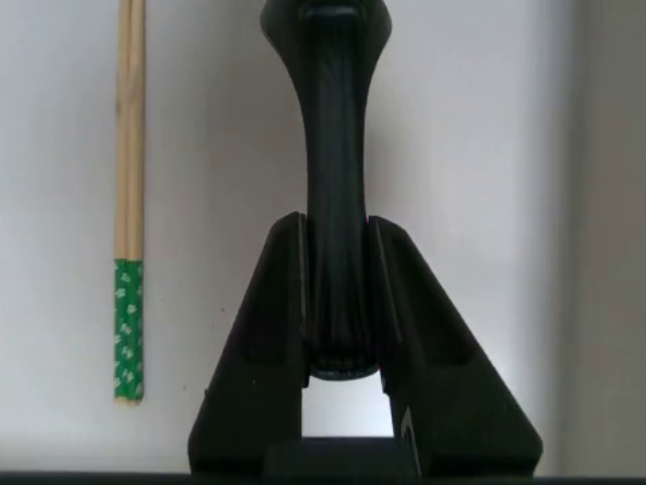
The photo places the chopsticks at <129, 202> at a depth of 236 millimetres.
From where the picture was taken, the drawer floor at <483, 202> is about 252 millimetres away.
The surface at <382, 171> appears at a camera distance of 249 millimetres.
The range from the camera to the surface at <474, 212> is 252 millimetres.
